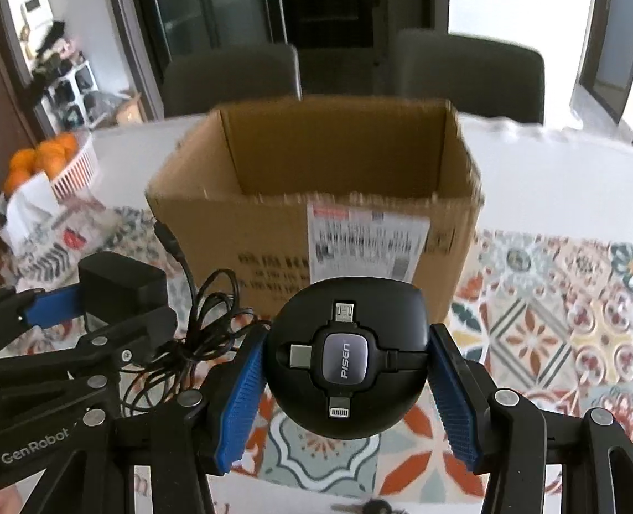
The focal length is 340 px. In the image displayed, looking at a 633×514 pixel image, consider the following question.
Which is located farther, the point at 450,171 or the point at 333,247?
the point at 450,171

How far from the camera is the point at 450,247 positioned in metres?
0.211

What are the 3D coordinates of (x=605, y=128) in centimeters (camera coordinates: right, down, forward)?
(226.8, -101.4, 182.9)

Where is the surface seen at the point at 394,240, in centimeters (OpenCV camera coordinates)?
(5.0, -1.1, 21.6)

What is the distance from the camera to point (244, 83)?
2.159ft

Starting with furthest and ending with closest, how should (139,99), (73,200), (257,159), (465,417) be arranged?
(139,99) > (73,200) > (257,159) > (465,417)

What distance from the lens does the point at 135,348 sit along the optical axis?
12.6 cm

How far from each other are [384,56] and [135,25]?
131.5cm

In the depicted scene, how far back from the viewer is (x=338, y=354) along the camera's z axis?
0.323ft

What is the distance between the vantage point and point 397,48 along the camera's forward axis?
65.1 centimetres

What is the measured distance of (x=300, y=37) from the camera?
279.7cm

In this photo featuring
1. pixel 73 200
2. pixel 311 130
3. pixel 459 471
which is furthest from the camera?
pixel 73 200

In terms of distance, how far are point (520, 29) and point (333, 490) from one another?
5.006 feet

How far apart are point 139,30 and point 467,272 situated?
1913 mm

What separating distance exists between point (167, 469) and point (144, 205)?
0.510 meters

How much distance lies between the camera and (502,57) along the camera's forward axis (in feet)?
1.908

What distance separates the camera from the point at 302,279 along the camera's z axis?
0.270 m

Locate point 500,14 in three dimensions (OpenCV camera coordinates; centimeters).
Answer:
(69.3, -94.5, 92.9)

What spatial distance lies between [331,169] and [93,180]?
518 millimetres

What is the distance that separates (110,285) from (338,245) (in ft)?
0.478

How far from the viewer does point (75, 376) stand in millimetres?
95

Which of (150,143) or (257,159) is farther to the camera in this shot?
(150,143)

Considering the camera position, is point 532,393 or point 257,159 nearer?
point 532,393
